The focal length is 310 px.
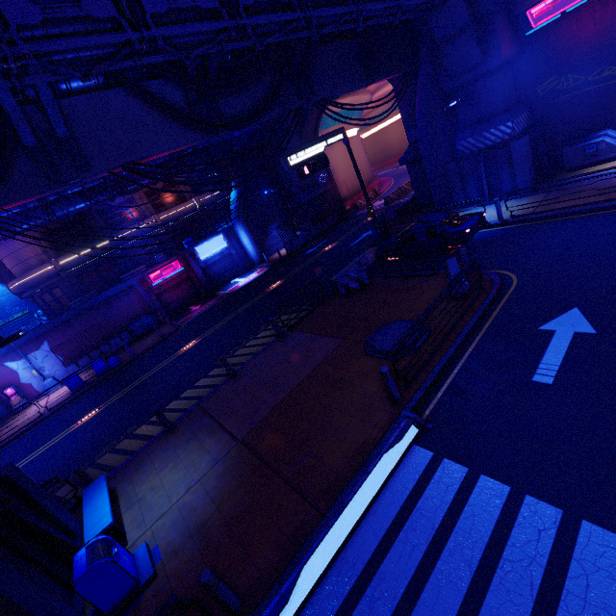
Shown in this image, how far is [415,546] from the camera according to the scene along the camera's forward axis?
5.07 m

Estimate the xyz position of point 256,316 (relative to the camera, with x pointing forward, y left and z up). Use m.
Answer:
(18.83, 3.15, -0.50)

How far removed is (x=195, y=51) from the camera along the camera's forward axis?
7.82 metres

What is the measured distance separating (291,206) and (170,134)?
77.7 feet

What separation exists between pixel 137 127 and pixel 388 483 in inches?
480

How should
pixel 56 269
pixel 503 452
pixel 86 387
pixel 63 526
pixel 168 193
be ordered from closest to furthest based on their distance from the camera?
pixel 503 452 < pixel 63 526 < pixel 86 387 < pixel 56 269 < pixel 168 193

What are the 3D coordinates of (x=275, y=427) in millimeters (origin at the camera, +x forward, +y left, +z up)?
(8828, 924, -3435)

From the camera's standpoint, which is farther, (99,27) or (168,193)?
(168,193)

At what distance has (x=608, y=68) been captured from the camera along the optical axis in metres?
14.5

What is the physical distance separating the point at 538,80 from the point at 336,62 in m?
11.0

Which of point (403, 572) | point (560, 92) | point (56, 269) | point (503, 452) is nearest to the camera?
point (403, 572)

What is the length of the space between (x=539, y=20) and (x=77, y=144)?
2095cm

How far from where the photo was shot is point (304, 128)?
3058 cm

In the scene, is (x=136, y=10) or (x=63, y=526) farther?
(x=63, y=526)

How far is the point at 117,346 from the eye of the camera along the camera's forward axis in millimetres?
26500

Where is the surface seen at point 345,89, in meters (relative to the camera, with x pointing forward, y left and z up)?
(15.06, -1.81, 10.66)

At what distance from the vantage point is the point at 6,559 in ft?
19.2

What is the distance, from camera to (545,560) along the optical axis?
14.0 feet

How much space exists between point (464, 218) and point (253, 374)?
36.6ft

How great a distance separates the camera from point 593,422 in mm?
5523

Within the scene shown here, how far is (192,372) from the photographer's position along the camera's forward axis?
611 inches

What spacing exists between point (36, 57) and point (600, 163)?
71.8ft

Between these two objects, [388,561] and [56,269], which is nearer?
[388,561]
